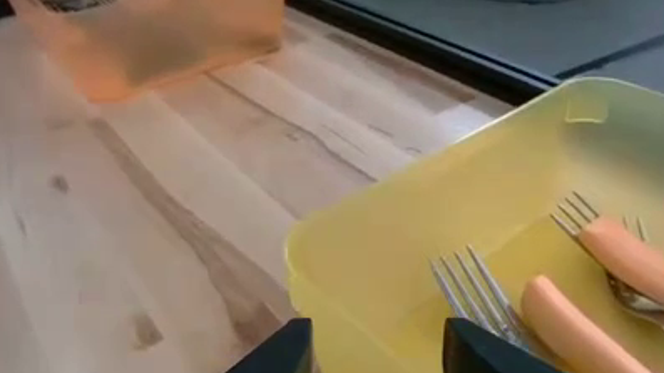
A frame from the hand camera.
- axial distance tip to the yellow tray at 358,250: 8.9cm
